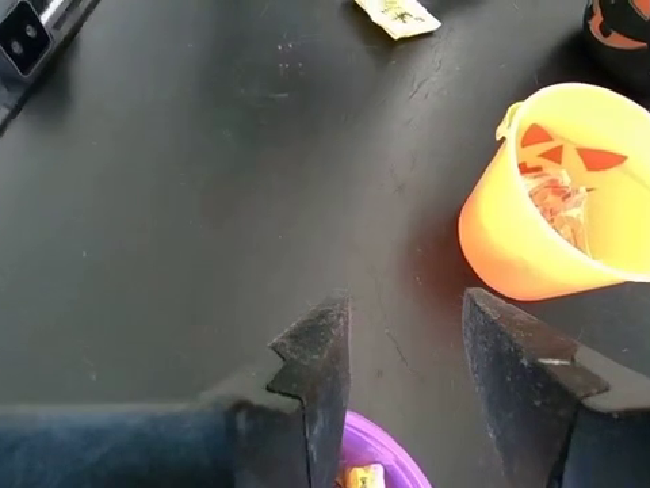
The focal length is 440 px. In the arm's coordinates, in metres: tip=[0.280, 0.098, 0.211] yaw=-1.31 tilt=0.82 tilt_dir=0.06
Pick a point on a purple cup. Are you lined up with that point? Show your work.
Purple cup: at (369, 448)
Going straight down, the gripper lands at: (315, 399)
Error right in the image ≈ 0.016 m
Error up in the image ≈ -0.029 m
Image right, in the arm's axes = (cos(yaw), sin(yaw)) = (cos(-1.31), sin(-1.31)) = (0.258, -0.966)
Image up, in the arm's axes = (-sin(yaw), cos(yaw)) = (0.966, 0.258)
Move = error right · image right + error up · image up = 0.016 · (0.258, -0.966) + (-0.029) · (0.966, 0.258) = (-0.024, -0.023) m
Target = tip + move = (0.280, 0.098) + (-0.024, -0.023) = (0.256, 0.075) m
Distance to move = √((-0.024)² + (-0.023)²) = 0.033 m
Lined up (within 0.02 m)? 0.033 ≥ 0.02, so no
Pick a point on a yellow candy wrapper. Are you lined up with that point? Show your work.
Yellow candy wrapper: at (405, 22)
Going straight down, the gripper lands at: (315, 399)
Error right in the image ≈ 0.072 m
Error up in the image ≈ 0.365 m
Image right, in the arm's axes = (cos(yaw), sin(yaw)) = (cos(-1.31), sin(-1.31)) = (0.258, -0.966)
Image up, in the arm's axes = (-sin(yaw), cos(yaw)) = (0.966, 0.258)
Move = error right · image right + error up · image up = 0.072 · (0.258, -0.966) + 0.365 · (0.966, 0.258) = (0.371, 0.025) m
Target = tip + move = (0.280, 0.098) + (0.371, 0.025) = (0.651, 0.123) m
Distance to move = √(0.371² + 0.025²) = 0.372 m
Lined up (within 0.02 m)? 0.372 ≥ 0.02, so no
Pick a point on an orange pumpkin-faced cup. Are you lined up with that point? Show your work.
Orange pumpkin-faced cup: at (578, 130)
Going straight down, the gripper lands at: (315, 399)
Error right in the image ≈ 0.184 m
Error up in the image ≈ 0.191 m
Image right, in the arm's axes = (cos(yaw), sin(yaw)) = (cos(-1.31), sin(-1.31)) = (0.258, -0.966)
Image up, in the arm's axes = (-sin(yaw), cos(yaw)) = (0.966, 0.258)
Move = error right · image right + error up · image up = 0.184 · (0.258, -0.966) + 0.191 · (0.966, 0.258) = (0.232, -0.128) m
Target = tip + move = (0.280, 0.098) + (0.232, -0.128) = (0.512, -0.030) m
Distance to move = √(0.232² + (-0.128)²) = 0.265 m
Lined up (within 0.02 m)? 0.265 ≥ 0.02, so no
